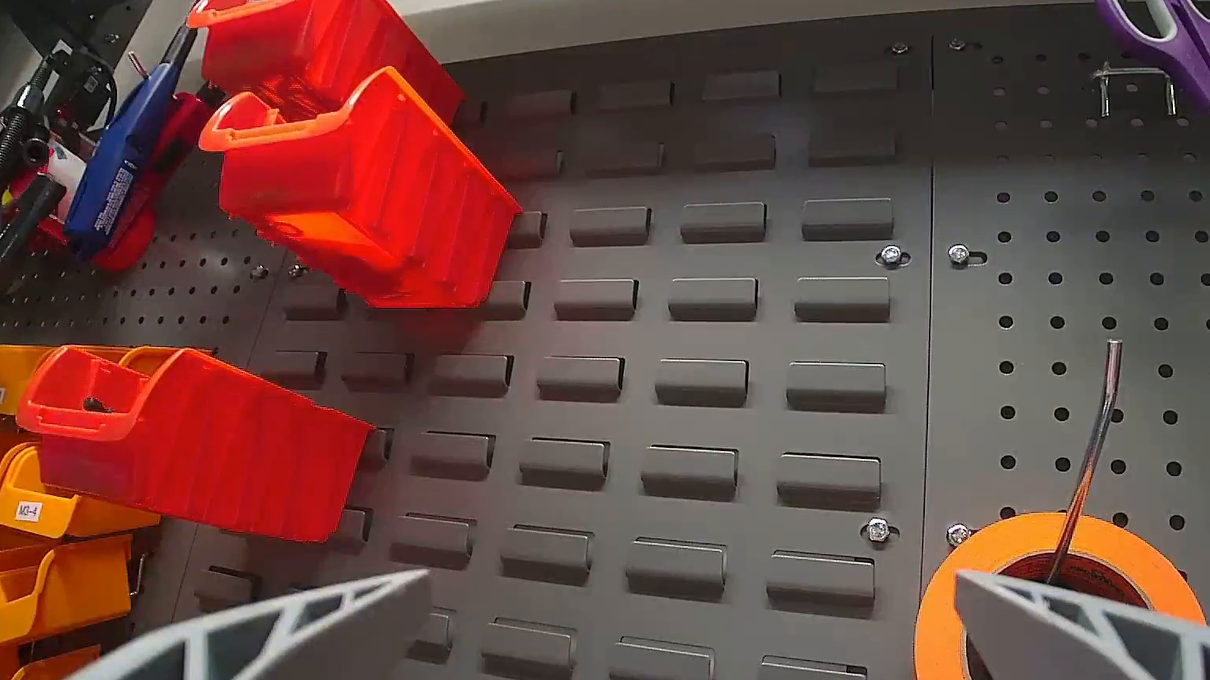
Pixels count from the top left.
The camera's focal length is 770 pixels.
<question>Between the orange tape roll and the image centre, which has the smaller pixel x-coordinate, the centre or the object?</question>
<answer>the centre</answer>
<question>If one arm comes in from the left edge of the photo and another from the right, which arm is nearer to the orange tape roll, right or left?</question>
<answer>right</answer>
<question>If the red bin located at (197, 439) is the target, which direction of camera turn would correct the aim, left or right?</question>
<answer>left</answer>
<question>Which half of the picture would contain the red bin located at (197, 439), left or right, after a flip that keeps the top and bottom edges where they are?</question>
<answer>right</answer>
